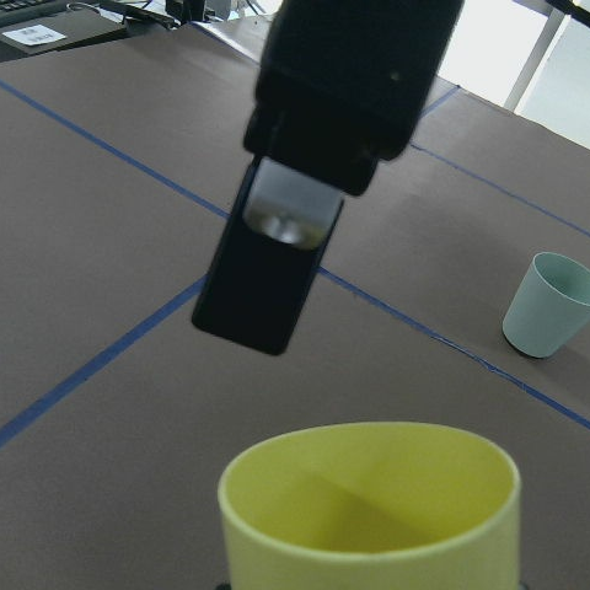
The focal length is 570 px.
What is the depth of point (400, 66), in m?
0.112
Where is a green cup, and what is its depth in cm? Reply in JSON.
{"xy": [561, 295], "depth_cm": 51.8}
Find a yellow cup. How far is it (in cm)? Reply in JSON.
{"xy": [368, 504], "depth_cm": 16.1}
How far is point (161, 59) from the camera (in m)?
0.828
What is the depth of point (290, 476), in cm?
15.8
